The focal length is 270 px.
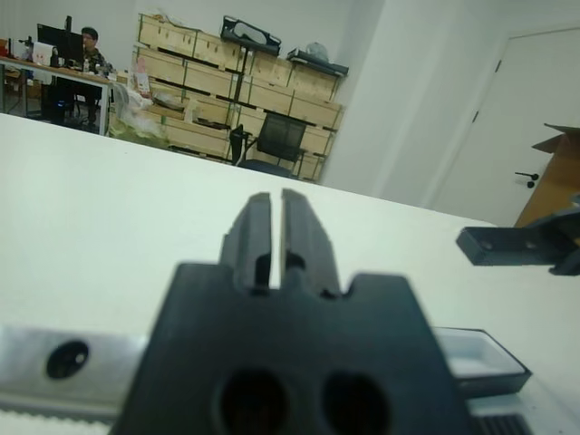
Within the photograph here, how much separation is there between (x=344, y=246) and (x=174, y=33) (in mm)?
2604

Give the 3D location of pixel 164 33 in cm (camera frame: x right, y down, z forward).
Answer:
(-91.4, -154.3, 222.0)

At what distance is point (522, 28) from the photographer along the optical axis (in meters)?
2.147

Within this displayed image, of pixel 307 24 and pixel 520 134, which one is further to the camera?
pixel 307 24

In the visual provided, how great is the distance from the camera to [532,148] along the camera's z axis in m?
1.911

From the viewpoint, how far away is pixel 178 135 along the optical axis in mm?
2344

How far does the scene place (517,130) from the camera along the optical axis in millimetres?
2061

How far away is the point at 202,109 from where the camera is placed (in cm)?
242.5

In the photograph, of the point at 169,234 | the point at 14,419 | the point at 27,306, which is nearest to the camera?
the point at 14,419

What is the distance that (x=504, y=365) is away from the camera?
0.650 feet

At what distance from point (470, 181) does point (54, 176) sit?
287.3cm

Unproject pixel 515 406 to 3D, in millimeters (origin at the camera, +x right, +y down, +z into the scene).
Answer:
(178, 138, 188)

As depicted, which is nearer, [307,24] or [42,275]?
[42,275]

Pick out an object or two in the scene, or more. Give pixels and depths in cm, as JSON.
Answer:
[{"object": "seated person", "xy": [85, 40], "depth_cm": 278.7}]

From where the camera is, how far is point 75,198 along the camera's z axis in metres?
0.317

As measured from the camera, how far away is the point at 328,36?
287.0 cm

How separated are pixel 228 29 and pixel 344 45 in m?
1.287

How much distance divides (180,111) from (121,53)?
139.3 cm
